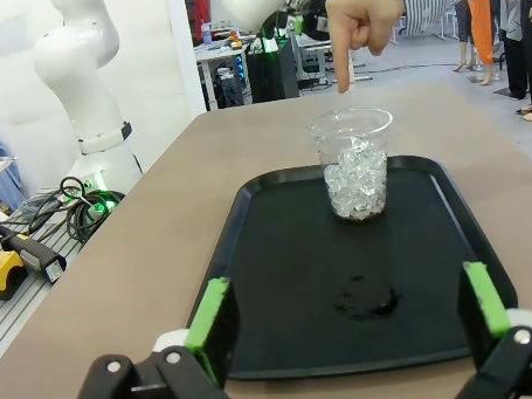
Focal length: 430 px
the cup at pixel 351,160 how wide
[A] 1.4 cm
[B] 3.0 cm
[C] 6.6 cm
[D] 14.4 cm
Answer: [C]
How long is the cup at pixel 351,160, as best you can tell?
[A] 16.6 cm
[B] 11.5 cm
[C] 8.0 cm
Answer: [B]
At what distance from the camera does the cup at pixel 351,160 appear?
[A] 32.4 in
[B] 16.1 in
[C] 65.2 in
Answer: [B]
